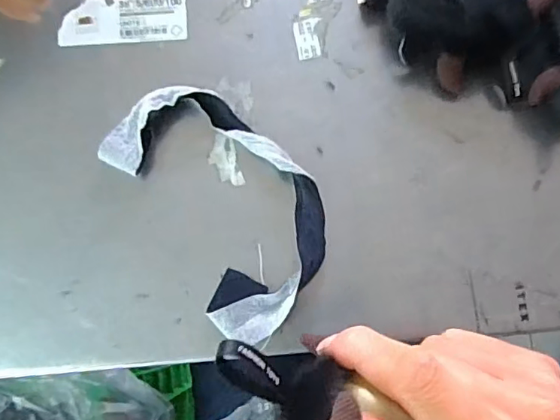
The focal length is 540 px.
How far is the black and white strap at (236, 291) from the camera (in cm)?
31.8
